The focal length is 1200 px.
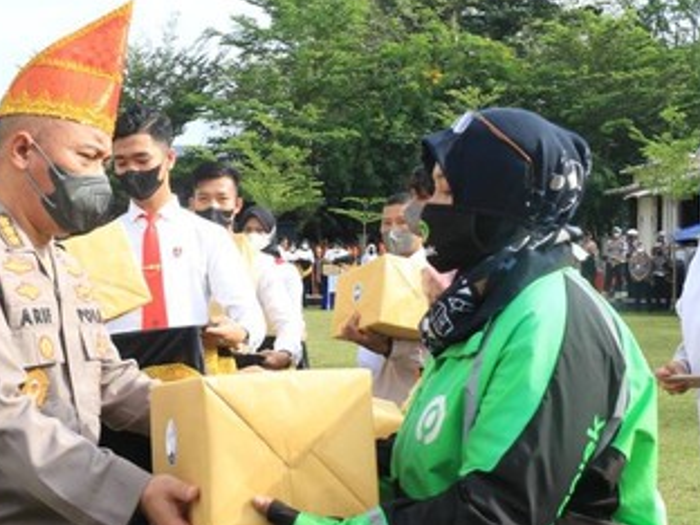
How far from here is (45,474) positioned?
260 cm

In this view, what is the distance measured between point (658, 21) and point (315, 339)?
2872 cm

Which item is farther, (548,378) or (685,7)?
(685,7)

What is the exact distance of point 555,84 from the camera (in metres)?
39.1

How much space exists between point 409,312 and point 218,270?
0.88m

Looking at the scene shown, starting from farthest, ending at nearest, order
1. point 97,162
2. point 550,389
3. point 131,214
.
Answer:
point 131,214, point 97,162, point 550,389

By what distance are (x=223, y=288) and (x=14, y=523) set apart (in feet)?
9.01

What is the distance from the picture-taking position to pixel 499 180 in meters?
2.59

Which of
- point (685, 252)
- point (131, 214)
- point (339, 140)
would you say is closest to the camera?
point (131, 214)

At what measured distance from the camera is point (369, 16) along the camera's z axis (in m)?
42.5

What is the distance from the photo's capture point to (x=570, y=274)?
2.58m

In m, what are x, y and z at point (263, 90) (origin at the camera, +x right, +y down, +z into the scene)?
(-2.95, -5.88, 41.05)

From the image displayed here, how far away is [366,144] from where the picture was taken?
129 ft

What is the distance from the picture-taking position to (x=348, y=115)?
39.9 meters

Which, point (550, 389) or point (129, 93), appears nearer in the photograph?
point (550, 389)

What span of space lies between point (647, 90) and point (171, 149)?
3453cm

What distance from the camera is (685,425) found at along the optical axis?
39.5 feet

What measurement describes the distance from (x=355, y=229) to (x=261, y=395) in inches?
1471

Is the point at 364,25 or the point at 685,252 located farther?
the point at 364,25

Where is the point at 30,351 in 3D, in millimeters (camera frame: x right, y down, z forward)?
(-761, 212, 2818)

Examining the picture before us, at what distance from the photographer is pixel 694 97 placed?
38.6 meters

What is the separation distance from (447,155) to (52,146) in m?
1.04

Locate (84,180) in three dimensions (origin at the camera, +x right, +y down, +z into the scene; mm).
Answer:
(-682, -210, 3042)
